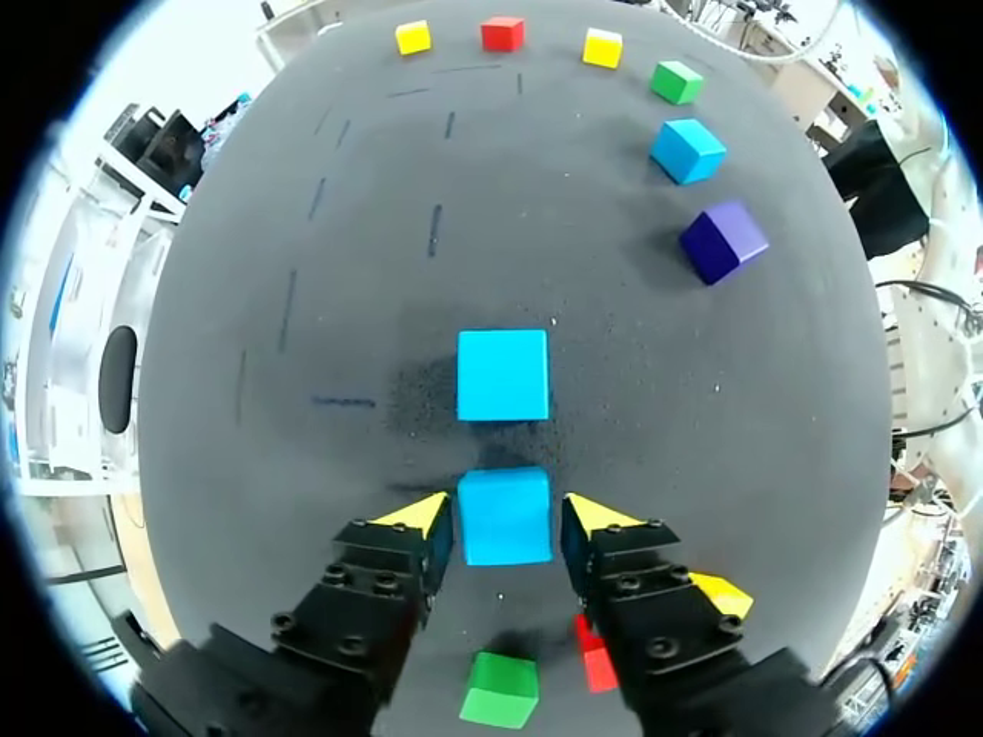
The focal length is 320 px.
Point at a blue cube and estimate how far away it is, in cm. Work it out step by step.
Pixel: (503, 364)
Endpoints: (458, 375), (547, 375)
Apparent size = 547 − 458 = 89 px
Actual size ≈ 2.9 cm
Depth = focal length × actual size / apparent size = 320 × 2.9 / 89 = 10.4 cm
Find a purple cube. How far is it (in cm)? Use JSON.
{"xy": [725, 237], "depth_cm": 11.1}
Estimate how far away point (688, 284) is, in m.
0.139
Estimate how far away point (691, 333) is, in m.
0.135
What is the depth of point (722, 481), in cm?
12.4
